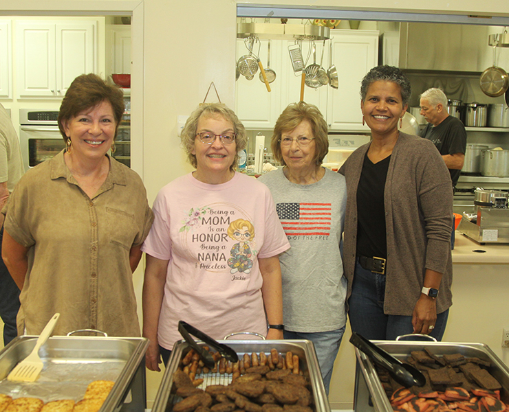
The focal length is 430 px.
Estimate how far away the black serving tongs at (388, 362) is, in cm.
100.5
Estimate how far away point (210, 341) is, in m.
1.08
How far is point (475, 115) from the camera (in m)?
4.92
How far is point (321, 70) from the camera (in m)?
3.60
